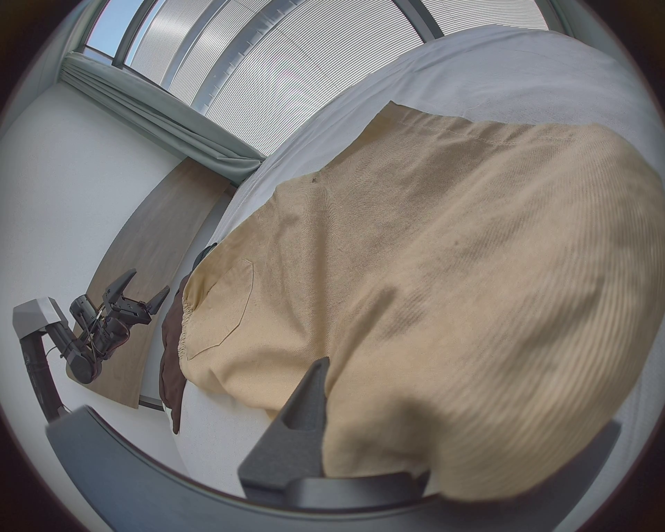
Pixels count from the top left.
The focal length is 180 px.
**What's the z-distance of the point at (230, 245) from the camera in centimeters?**
~24.2 centimeters

**Which one is more in the foreground, the point at (435, 156) or the point at (235, 324)?**
The point at (435, 156)

**How far does the camera sit from the point at (385, 264) in centimeters?**
~12.5 centimeters

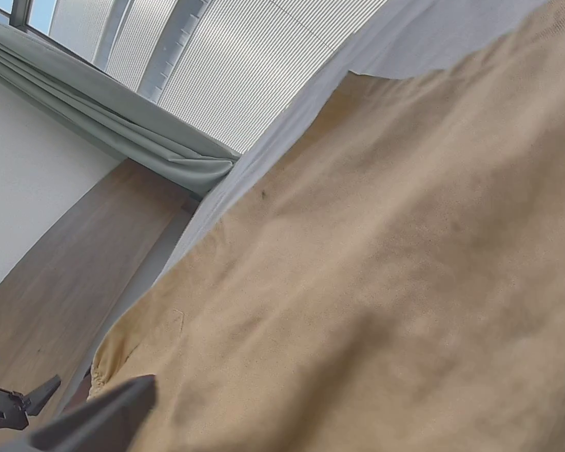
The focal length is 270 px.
**What's the z-distance of the point at (188, 141) from the camera in centimeters?**
~115.4 centimeters

**Which one is more in the foreground, the point at (51, 57) or the point at (142, 357)?**
The point at (142, 357)

**How far does the camera sit from the point at (121, 243) in centimeters?**
~97.8 centimeters

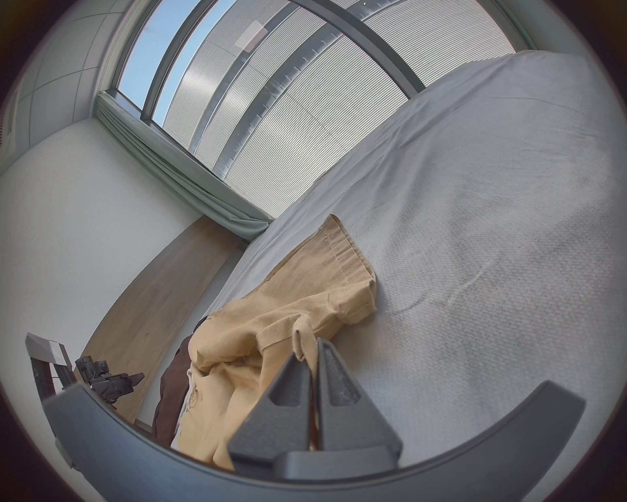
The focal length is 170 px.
**What's the z-distance of the point at (364, 381) from the camera in centimeters?**
~8.4 centimeters

**Which one is more in the foreground, the point at (409, 352) or the point at (226, 149)?**
The point at (409, 352)

**How far does the camera sit from the point at (208, 163) in centimeters?**
~110.7 centimeters

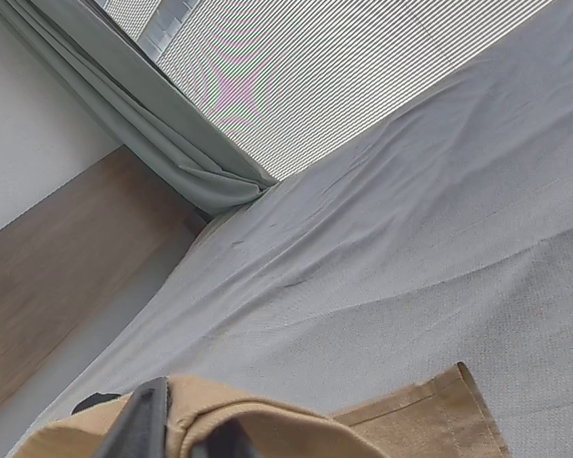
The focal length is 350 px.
**What's the z-distance of the point at (133, 373) from the camera in centimeters?**
~61.9 centimeters

**Which one is more in the foreground, the point at (402, 42) or the point at (118, 161)?**
The point at (402, 42)

**How far does the camera sit from the point at (212, 67) in centimeters?**
~110.6 centimeters

